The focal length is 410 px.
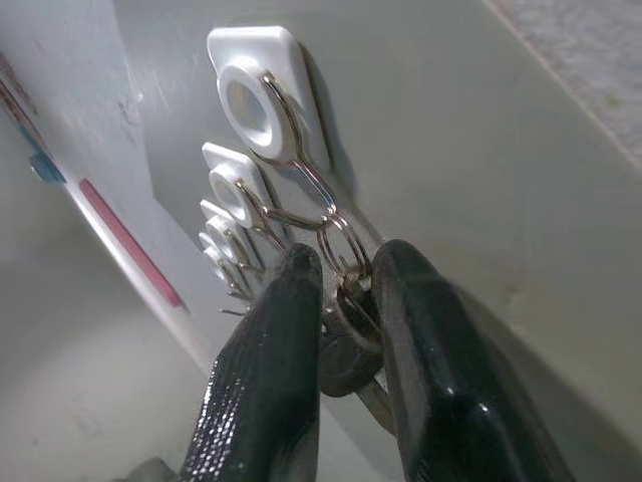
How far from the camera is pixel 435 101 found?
0.073m

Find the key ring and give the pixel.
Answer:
(347, 246)

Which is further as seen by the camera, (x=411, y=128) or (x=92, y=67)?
(x=92, y=67)

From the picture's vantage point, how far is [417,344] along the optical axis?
71 millimetres

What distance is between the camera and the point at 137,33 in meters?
0.166

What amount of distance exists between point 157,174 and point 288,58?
8.35 inches

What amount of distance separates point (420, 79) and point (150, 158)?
0.783ft

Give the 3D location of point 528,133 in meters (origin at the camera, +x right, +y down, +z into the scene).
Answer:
(0.032, -0.015, 0.064)

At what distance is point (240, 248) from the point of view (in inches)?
8.77

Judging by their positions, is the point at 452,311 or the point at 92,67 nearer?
the point at 452,311

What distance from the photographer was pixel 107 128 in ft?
1.080

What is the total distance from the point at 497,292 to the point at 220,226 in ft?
0.528

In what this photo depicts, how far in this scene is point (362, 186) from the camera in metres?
0.105

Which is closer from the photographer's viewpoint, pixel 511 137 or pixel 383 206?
pixel 511 137

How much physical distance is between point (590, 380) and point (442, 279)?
3.5 cm

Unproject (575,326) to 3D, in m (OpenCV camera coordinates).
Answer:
(0.048, 0.018, 0.077)

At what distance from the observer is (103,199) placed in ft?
2.192

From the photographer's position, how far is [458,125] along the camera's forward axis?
2.84 inches
